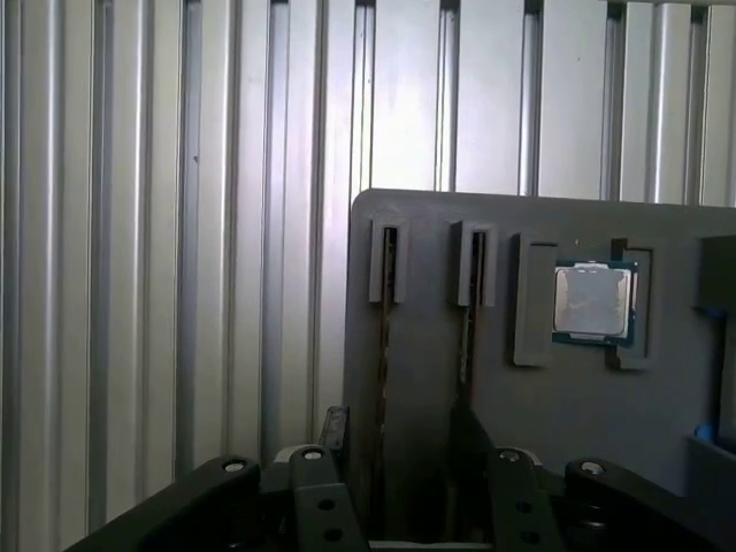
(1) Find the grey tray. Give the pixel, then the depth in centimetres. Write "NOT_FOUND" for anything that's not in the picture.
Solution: x=438, y=219, 20.4 centimetres
